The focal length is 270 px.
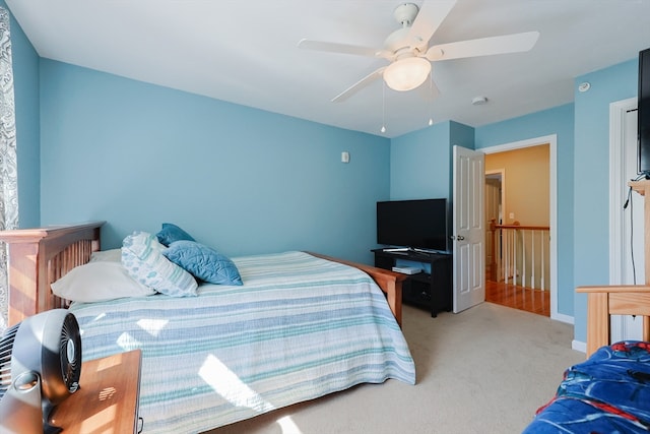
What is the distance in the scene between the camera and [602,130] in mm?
2270

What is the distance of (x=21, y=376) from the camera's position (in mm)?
575

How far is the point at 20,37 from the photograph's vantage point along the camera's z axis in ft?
5.81

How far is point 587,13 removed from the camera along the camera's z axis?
163 cm

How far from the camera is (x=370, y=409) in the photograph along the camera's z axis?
1684 millimetres

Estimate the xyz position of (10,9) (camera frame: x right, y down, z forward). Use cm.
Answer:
(-183, -121, 160)

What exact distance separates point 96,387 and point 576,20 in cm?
292

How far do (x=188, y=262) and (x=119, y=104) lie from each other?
172cm

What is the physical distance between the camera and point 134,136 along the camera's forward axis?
96.4 inches

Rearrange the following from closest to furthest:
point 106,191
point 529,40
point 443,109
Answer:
point 529,40 < point 106,191 < point 443,109

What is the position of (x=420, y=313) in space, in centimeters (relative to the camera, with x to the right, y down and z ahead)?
(118, 119, 338)

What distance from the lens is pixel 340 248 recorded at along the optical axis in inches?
148

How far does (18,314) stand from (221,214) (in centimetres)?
189

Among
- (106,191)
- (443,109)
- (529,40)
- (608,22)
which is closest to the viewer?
(529,40)

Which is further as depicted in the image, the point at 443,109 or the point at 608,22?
the point at 443,109

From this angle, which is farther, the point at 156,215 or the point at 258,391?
the point at 156,215

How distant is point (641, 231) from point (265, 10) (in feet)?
10.3

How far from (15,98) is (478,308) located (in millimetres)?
4665

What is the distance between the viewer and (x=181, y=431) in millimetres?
1403

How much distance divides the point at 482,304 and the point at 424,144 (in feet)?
7.49

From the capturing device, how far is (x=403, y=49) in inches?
59.9

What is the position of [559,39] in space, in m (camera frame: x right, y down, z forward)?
(1.59, -1.21, 1.87)

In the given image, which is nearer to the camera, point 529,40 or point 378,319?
point 529,40
